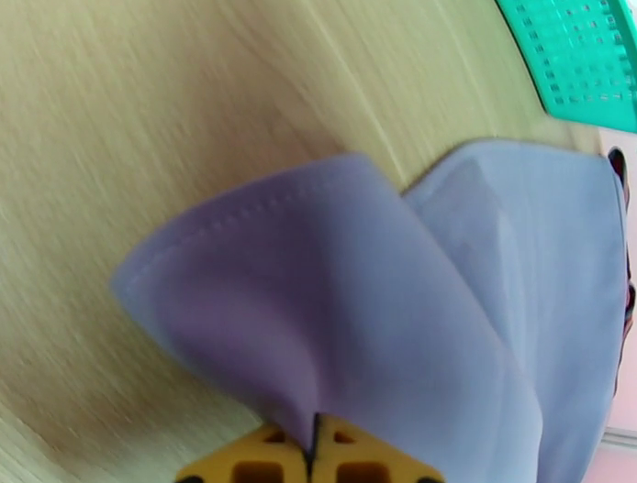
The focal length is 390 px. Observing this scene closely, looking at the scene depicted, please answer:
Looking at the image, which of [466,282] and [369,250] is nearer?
[369,250]

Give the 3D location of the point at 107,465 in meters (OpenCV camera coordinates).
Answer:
(-0.061, 0.066, 0.084)

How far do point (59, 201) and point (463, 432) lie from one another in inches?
6.74

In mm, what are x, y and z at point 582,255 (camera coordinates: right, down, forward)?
(200, 10, 238)

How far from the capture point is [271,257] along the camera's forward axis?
0.116 m

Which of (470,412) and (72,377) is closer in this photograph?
(72,377)

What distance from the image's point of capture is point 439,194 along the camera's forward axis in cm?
16.1

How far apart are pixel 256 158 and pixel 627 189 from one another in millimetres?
449

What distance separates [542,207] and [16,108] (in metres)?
0.269

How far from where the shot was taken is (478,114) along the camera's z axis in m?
0.189

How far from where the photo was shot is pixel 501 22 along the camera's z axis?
0.222 m

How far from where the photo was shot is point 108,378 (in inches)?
3.44

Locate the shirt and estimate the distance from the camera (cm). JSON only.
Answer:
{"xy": [347, 293], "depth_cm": 12.8}

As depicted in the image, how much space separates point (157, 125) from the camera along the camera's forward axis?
0.096m

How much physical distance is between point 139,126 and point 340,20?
0.297 feet

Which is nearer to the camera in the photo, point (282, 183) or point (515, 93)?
point (282, 183)

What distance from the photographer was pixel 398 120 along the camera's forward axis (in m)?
0.150

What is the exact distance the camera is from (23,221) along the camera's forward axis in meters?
0.075
